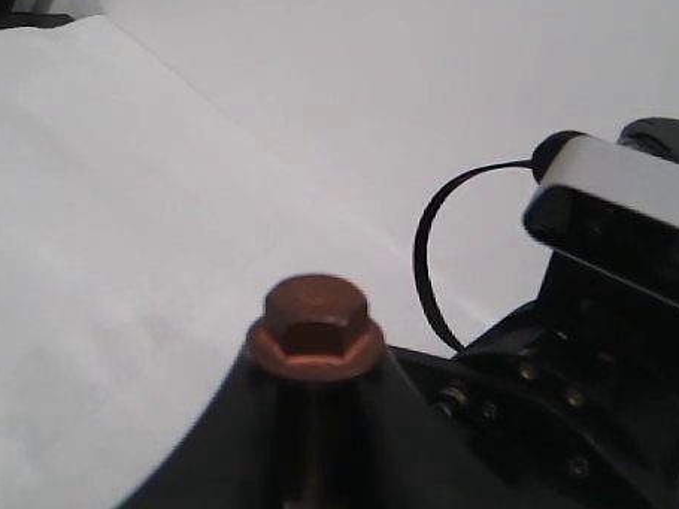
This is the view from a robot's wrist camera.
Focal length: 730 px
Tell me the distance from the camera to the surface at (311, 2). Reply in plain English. About 687 millimetres from the camera.
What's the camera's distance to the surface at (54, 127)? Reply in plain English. Around 541 millimetres.
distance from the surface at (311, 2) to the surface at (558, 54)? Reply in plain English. They're about 232 millimetres apart.
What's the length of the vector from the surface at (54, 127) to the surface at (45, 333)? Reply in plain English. 222 millimetres
